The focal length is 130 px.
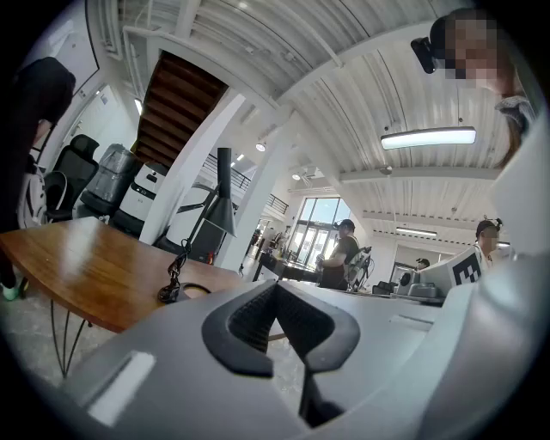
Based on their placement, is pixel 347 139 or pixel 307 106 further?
pixel 347 139

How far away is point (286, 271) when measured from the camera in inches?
53.78

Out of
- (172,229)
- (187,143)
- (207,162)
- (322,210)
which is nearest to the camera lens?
(187,143)

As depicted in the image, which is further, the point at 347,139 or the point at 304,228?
the point at 304,228

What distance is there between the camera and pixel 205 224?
4.869 feet

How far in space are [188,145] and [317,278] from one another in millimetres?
2212

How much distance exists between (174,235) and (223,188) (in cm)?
141.2

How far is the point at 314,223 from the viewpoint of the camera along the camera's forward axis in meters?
6.744

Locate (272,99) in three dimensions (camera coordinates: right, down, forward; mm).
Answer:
(-28, -1563, 1343)

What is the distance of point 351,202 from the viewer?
3.051 m

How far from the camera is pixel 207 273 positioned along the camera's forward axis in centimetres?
66.4

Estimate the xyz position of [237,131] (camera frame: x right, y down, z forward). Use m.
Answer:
(-1.800, -4.218, 5.434)

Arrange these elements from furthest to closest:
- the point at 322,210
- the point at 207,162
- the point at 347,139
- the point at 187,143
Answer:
the point at 322,210 → the point at 207,162 → the point at 347,139 → the point at 187,143

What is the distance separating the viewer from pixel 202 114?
1617mm

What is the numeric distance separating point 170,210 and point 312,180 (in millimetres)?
6418

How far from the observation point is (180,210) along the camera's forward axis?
136.4 centimetres

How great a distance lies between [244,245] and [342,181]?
2358 mm

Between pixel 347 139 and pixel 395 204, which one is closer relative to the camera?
pixel 347 139

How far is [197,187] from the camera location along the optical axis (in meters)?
1.446

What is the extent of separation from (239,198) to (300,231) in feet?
11.935

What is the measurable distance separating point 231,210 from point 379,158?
2502mm

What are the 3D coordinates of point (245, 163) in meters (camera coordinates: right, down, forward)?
(-1.602, -2.962, 6.608)

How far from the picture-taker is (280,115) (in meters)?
1.515
